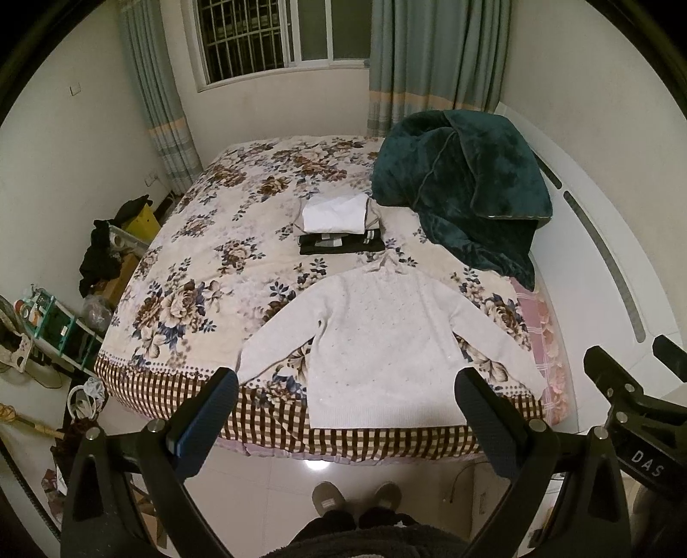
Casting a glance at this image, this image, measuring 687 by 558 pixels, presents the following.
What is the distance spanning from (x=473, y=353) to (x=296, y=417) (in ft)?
1.583

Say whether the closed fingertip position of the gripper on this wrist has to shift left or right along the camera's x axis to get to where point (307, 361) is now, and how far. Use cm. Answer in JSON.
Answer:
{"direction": "left", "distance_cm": 9.7}

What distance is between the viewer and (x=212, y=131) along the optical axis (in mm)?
1456

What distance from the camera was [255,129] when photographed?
1.484 meters

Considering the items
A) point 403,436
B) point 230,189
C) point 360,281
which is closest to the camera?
point 403,436

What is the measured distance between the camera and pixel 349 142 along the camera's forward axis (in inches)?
50.70

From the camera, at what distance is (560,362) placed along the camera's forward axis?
58.9cm

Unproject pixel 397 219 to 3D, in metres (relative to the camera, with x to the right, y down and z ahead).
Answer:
(0.190, -0.247, 0.932)

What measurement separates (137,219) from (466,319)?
1767 millimetres

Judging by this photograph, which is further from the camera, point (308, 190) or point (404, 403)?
point (308, 190)

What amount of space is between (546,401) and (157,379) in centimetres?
111.6

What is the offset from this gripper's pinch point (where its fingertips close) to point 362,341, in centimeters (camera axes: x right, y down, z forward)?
(4.2, 10.5, 52.6)

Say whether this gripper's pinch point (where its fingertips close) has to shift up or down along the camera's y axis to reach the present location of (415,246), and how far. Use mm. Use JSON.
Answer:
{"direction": "up", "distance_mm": 172}

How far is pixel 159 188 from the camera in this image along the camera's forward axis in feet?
5.137

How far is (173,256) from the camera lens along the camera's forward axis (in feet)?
2.776

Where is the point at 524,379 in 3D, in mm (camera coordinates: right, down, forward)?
(491, 254, 567)

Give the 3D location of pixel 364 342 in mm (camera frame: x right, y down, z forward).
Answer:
(46, 141, 654)

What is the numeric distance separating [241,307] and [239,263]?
170mm

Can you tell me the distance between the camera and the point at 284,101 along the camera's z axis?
133.1 centimetres

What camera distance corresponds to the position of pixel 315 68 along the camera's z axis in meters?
1.147

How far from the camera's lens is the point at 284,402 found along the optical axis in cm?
57.9

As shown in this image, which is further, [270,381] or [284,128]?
[284,128]

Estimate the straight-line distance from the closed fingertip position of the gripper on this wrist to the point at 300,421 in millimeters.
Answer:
523

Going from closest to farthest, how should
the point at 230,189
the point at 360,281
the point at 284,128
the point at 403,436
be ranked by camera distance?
1. the point at 403,436
2. the point at 360,281
3. the point at 230,189
4. the point at 284,128

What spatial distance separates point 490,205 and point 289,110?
1351mm

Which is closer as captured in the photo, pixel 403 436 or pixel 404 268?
pixel 403 436

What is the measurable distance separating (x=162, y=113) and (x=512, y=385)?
228.0 cm
